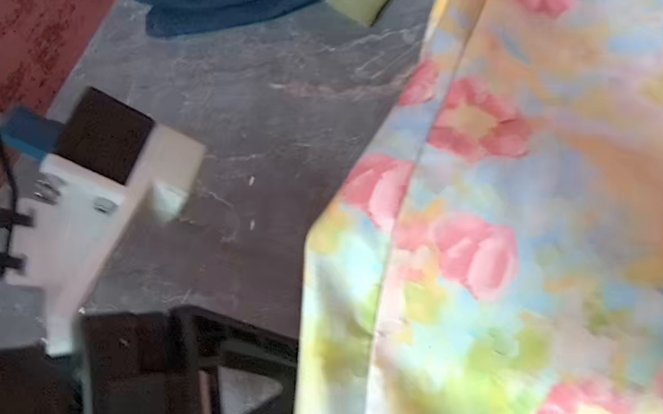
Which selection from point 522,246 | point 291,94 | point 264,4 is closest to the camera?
point 522,246

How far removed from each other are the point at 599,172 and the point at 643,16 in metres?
0.100

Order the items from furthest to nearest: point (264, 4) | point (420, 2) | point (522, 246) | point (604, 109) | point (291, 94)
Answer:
point (264, 4), point (291, 94), point (420, 2), point (604, 109), point (522, 246)

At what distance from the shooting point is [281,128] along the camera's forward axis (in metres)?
0.383

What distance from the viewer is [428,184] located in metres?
0.203

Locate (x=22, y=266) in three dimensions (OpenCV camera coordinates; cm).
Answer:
(-11.3, 2.3, 24.7)

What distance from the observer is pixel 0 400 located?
19.4cm

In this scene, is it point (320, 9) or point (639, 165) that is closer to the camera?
point (639, 165)

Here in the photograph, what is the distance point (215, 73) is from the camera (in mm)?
436

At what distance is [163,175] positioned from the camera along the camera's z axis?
0.767 feet

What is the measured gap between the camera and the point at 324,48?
0.388 metres

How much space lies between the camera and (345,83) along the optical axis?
0.368 m

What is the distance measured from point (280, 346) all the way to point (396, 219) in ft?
0.221

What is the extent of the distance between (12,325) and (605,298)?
416 millimetres

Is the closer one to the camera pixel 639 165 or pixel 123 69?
pixel 639 165

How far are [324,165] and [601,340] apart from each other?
0.212m

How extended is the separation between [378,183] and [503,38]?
9.5cm

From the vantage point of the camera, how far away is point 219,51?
0.443 meters

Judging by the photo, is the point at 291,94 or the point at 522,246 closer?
the point at 522,246

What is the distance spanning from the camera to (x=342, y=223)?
211mm

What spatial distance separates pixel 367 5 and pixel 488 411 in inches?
10.41

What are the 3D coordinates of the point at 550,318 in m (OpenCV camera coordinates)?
(0.077, 0.036, 0.180)

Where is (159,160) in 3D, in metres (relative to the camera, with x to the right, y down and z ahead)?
(-0.061, -0.016, 0.235)
